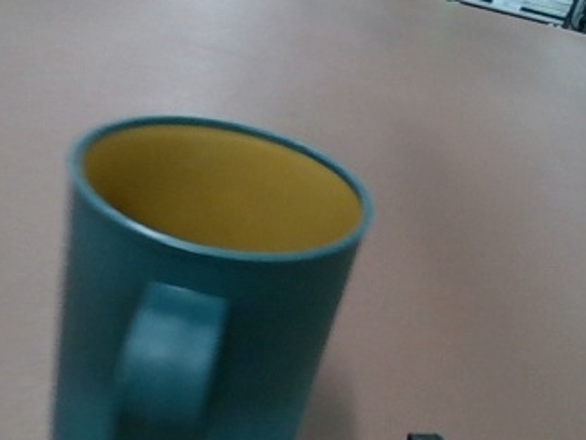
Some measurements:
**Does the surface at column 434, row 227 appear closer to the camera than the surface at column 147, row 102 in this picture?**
yep

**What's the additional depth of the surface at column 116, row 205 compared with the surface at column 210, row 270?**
About 5.3 cm.

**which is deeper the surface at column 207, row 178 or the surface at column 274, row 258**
The surface at column 207, row 178, by depth.

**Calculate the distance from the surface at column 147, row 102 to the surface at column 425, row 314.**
About 26.3 cm apart.

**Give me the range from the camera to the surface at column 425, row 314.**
Estimated at 33.0 cm.

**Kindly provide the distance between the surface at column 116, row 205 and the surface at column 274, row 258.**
It's about 7.0 cm.

